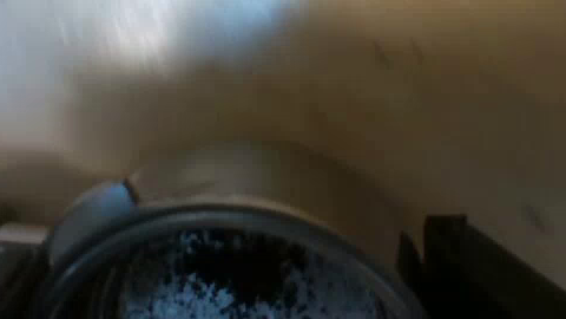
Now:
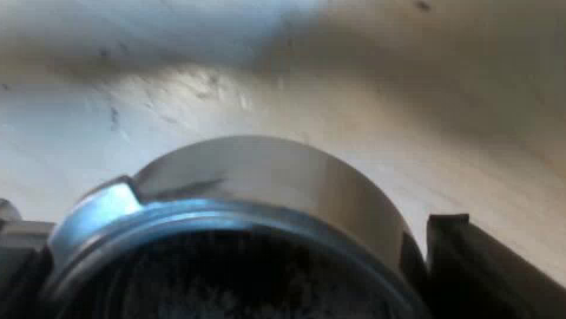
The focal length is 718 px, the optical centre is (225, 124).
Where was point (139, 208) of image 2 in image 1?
moved
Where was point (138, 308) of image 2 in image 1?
moved
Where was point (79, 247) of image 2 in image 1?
moved
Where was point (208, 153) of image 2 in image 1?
moved
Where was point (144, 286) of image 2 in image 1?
moved
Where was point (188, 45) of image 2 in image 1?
out of view
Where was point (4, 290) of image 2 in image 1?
on the gripper
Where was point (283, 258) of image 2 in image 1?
moved
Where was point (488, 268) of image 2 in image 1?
on the gripper
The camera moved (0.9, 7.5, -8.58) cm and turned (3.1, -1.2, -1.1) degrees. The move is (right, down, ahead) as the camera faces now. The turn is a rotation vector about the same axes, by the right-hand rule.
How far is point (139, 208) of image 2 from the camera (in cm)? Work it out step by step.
Match in image 1: it moved, so can't triangulate
Depth by eye ≈ 9.5 cm
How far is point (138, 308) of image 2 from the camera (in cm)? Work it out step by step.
Match in image 1: it moved, so can't triangulate
Depth by eye ≈ 11.8 cm
